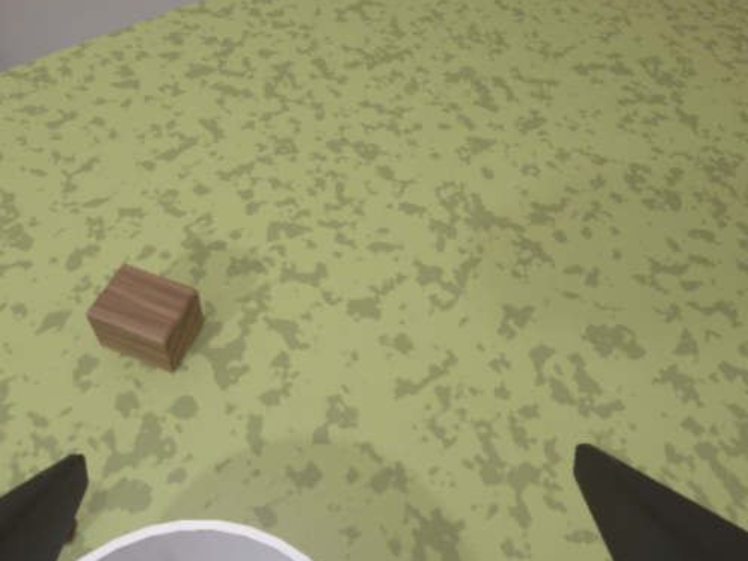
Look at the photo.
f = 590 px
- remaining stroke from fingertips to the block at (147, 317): 4.9 inches
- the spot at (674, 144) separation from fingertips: 14.8 inches
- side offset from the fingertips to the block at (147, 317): Left by 3.1 inches
